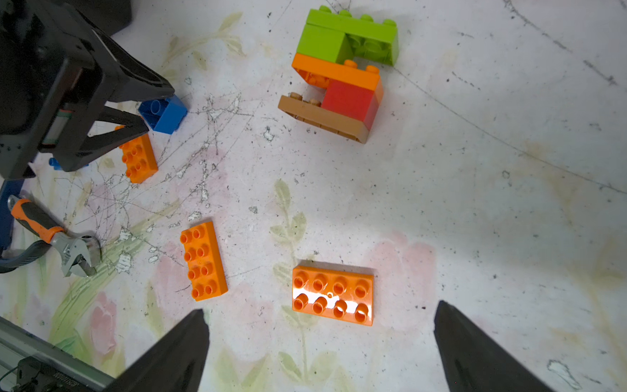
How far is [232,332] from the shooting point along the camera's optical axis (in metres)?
0.232

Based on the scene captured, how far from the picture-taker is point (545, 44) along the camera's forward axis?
14.1cm

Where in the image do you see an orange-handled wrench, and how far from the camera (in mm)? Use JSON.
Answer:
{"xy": [51, 234], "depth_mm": 315}

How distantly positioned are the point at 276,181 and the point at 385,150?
0.094m

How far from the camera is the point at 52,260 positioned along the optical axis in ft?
1.100

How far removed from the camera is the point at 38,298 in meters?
0.348

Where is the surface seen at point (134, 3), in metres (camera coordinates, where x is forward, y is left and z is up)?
(0.272, 0.206, 0.208)

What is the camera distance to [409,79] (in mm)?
170

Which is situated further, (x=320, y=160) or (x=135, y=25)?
(x=135, y=25)

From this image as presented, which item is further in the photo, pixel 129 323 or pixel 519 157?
pixel 129 323

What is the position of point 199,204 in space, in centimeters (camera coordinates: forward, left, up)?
(24.3, 11.3, -0.7)

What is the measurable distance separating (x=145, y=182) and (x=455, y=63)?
312mm

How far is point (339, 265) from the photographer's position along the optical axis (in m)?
0.193

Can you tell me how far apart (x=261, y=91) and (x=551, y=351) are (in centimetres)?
26.9

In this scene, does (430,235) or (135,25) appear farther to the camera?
(135,25)

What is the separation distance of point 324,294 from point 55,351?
40.1 centimetres

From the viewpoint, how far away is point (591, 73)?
0.134m

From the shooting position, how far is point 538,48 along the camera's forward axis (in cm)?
14.2
